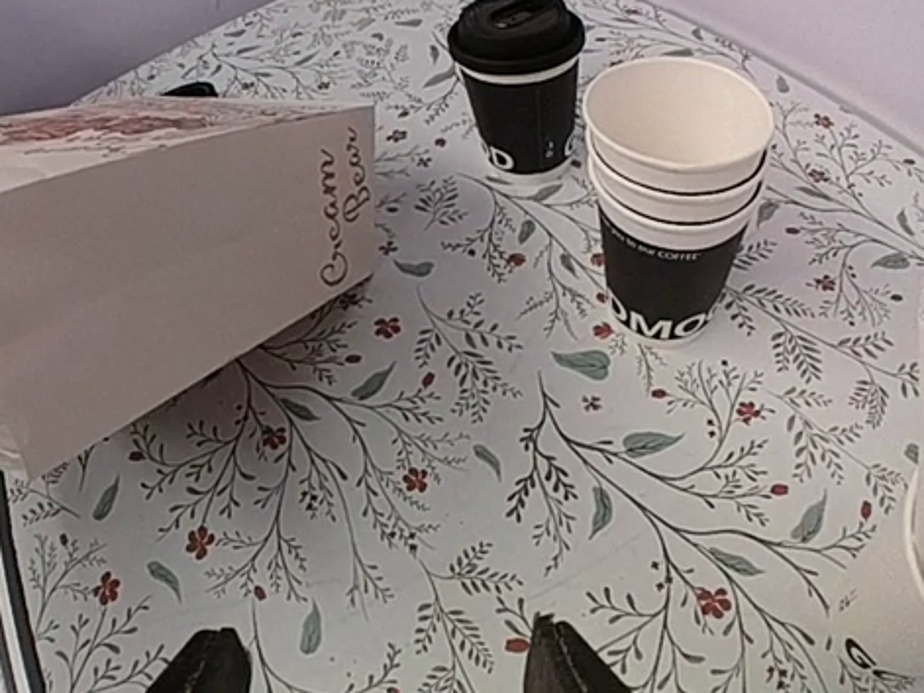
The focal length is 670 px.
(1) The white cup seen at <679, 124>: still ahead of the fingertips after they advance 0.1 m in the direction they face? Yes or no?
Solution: Yes
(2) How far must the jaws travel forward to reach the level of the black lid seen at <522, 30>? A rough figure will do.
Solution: About 0.35 m
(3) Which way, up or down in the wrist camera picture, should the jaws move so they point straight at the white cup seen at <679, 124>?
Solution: Up
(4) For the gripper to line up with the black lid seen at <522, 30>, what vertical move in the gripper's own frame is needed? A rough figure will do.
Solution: 0.08 m up
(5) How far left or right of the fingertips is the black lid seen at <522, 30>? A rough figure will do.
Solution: 0.09 m right
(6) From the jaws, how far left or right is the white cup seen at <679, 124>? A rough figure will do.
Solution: 0.15 m right
